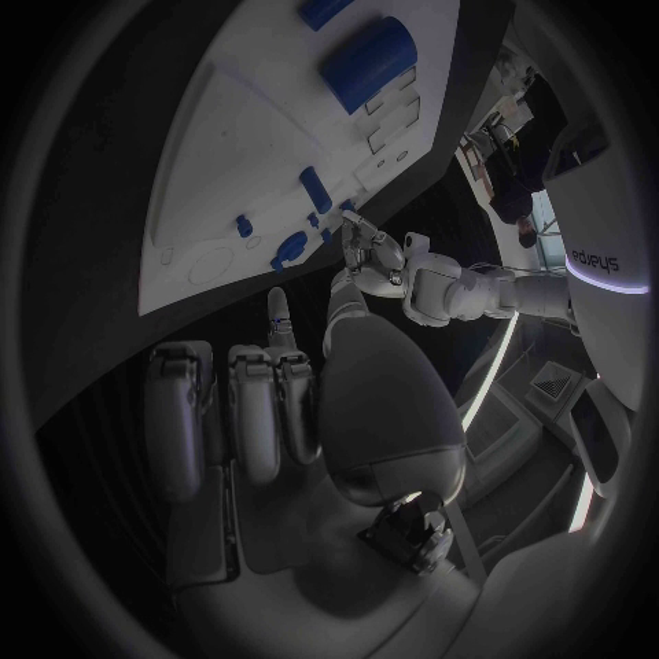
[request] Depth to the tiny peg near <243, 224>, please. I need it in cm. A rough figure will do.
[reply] 15 cm
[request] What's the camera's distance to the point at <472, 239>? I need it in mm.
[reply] 1310 mm
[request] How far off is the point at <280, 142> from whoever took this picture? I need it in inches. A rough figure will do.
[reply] 4 in
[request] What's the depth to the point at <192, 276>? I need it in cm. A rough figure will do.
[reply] 19 cm
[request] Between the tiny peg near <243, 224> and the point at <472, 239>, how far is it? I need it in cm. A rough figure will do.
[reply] 194 cm
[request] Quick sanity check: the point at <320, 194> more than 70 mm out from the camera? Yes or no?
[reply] yes
